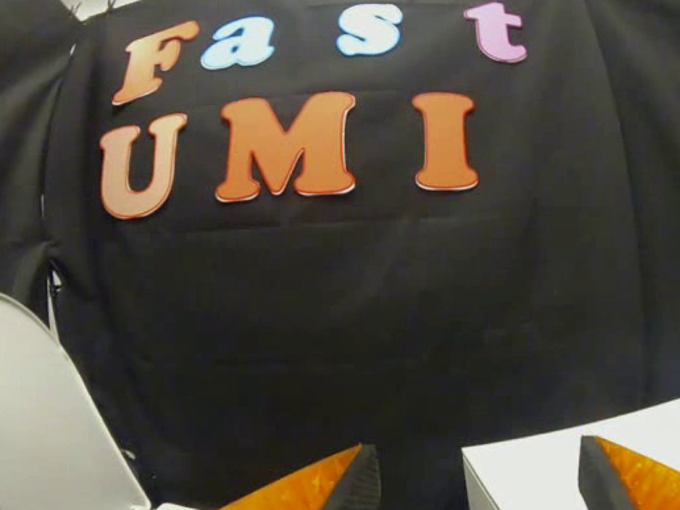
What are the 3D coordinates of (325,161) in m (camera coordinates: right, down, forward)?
(-0.049, -0.288, 1.148)

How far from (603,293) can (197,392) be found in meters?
1.229

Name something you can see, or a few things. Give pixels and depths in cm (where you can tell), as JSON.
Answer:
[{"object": "toilet lid", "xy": [23, 417]}, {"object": "black cloth wall", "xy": [364, 339], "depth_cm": 111.3}]

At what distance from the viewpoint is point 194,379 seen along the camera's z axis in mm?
1198

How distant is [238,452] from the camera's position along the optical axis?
118.0 centimetres

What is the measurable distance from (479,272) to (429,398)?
41.7 cm

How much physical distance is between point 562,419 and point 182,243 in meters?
1.236

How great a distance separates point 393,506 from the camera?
1.111 m

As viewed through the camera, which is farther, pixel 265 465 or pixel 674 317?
pixel 265 465

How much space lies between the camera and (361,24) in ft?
3.926

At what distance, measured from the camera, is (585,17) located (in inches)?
44.19

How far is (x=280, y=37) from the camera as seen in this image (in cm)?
122.5

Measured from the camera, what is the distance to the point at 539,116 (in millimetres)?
1095

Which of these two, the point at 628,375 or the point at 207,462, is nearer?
the point at 628,375

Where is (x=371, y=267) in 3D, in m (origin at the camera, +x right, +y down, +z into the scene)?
(0.081, 0.037, 1.119)

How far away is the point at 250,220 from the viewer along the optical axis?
3.839 ft

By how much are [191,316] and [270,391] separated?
328 millimetres
